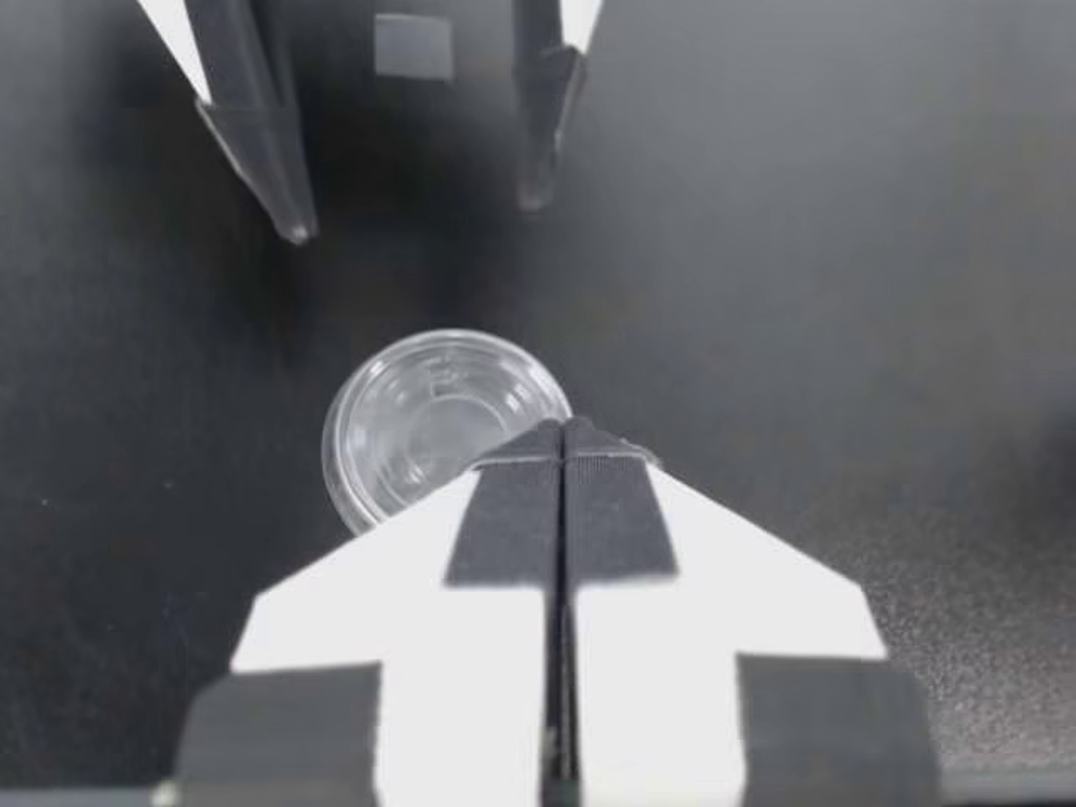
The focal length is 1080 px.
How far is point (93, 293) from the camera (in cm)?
21.1
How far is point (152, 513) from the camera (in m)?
0.198
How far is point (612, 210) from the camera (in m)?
0.243
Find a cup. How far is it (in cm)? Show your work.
Position in the image: (443, 426)
Opposite edges: (323, 469), (528, 353)
Span in the image = sqrt((528 - 323)**2 + (469 - 353)**2) = 236 px
True span ~ 4.7 cm
Distance = focal length * true span / span in the image = 1080 * 4.7 / 236 = 21.5 cm
